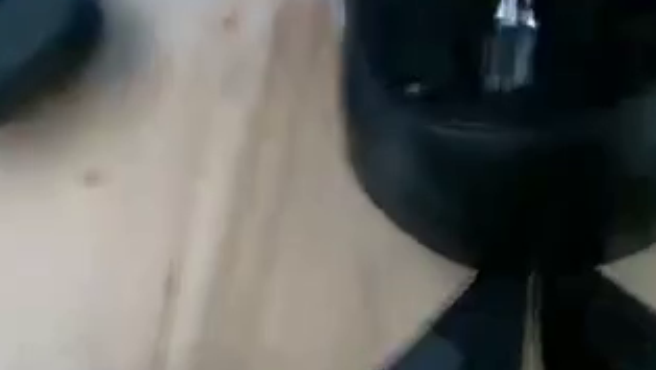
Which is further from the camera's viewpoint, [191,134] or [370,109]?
[191,134]

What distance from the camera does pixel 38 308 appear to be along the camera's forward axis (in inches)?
5.23

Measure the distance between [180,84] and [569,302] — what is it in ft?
0.295

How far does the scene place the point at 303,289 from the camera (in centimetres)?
11.9

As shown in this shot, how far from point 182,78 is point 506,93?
7.4 centimetres

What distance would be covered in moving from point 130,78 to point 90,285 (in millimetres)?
41

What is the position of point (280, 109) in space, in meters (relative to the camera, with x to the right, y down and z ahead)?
(-0.008, -0.014, 0.132)

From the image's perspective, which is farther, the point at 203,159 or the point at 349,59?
the point at 203,159

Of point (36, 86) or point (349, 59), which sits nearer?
point (349, 59)

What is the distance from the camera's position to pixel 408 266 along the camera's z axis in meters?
0.115

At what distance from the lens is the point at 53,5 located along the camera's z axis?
13.4 centimetres

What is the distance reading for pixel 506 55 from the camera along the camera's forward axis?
8.8 centimetres

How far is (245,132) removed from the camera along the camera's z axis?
132 mm

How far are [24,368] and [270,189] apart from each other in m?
0.052

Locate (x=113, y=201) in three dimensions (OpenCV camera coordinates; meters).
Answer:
(-0.039, 0.003, 0.136)

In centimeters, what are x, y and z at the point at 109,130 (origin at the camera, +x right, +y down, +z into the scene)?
(-4.1, -1.1, 14.1)

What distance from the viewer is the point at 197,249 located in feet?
0.418

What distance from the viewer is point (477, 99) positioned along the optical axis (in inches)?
3.52

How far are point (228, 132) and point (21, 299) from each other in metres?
0.047

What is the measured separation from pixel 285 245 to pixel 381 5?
0.152 ft

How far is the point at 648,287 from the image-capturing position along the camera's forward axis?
102mm
